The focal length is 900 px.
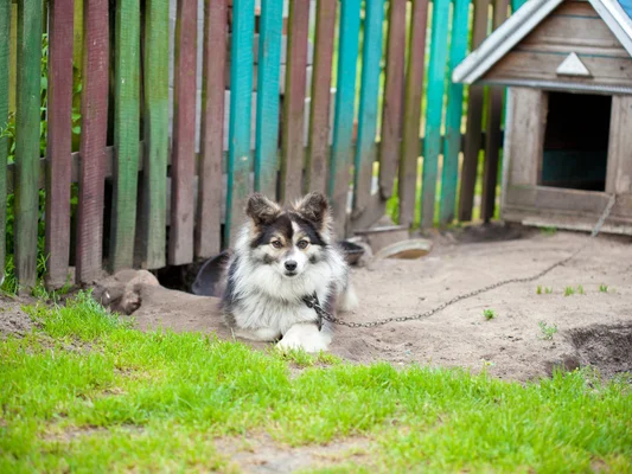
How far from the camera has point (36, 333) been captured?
5.17 metres

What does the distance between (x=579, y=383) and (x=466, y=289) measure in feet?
7.09

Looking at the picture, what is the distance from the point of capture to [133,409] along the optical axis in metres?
4.14

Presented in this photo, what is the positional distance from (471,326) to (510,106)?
345cm

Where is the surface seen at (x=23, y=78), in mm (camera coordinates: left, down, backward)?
(1861, -1006, -5686)

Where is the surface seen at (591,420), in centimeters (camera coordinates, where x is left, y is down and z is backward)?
(-130, 87, -426)

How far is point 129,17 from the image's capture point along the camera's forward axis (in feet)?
20.5

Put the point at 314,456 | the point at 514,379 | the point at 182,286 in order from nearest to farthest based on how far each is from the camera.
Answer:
1. the point at 314,456
2. the point at 514,379
3. the point at 182,286

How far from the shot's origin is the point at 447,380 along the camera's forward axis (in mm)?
4696

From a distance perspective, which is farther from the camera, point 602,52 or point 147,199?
point 602,52

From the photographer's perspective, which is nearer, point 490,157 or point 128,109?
point 128,109

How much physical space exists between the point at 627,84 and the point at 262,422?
17.2 ft

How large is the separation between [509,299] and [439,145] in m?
2.79

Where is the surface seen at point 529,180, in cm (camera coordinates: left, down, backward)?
(-206, -54, -869)

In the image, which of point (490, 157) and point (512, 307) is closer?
point (512, 307)

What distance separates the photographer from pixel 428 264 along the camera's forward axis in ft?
25.6

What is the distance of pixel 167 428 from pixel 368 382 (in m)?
1.15

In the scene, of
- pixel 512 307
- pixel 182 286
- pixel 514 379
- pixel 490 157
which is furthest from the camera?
pixel 490 157

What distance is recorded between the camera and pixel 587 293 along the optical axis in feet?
22.0

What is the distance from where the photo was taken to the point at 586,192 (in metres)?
8.37

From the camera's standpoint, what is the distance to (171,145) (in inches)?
272

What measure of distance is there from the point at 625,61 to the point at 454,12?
177 cm

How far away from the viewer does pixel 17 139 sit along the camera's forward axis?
5.74 meters
